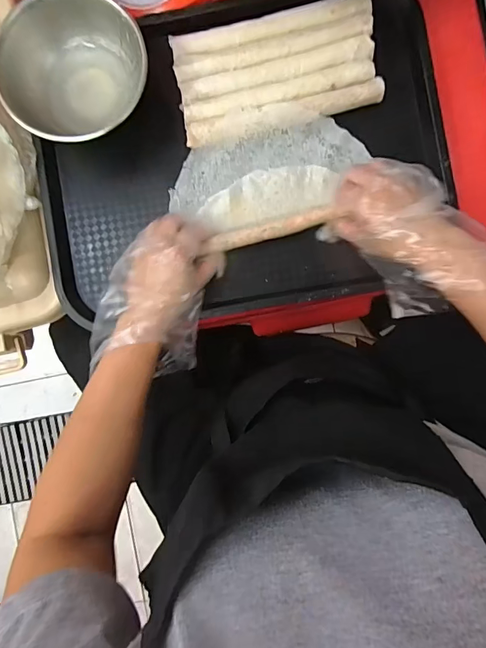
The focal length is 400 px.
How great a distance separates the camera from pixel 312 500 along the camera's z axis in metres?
0.233

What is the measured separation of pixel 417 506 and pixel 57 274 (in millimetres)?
417

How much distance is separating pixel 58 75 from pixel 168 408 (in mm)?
390

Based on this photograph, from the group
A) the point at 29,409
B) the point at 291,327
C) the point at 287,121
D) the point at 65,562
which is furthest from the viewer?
the point at 29,409

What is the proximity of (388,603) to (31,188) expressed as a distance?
19.13 inches

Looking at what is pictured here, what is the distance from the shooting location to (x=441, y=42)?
0.449m

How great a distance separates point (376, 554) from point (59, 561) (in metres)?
0.226

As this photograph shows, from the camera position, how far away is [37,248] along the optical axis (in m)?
0.465

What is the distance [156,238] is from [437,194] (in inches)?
10.80

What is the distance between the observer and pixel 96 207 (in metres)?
0.468

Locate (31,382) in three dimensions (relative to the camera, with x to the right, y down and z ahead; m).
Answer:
(-0.598, 0.165, 1.135)

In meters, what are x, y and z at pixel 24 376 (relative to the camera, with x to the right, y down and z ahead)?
(-0.611, 0.148, 1.121)

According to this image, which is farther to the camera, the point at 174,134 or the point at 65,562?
the point at 174,134

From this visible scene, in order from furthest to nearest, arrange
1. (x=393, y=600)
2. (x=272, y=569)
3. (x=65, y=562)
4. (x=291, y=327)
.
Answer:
(x=291, y=327) > (x=65, y=562) > (x=272, y=569) > (x=393, y=600)

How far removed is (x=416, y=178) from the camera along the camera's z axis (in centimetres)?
38.8

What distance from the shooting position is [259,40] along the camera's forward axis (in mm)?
442

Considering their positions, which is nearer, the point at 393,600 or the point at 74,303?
the point at 393,600

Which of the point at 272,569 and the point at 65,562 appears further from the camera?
the point at 65,562

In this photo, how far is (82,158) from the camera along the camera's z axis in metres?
0.462

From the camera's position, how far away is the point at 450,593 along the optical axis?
0.172 meters

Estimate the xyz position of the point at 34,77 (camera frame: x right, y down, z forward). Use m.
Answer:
(-0.221, -0.261, 0.426)

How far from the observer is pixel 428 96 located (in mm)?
437

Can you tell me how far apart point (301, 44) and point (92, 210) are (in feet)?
0.973
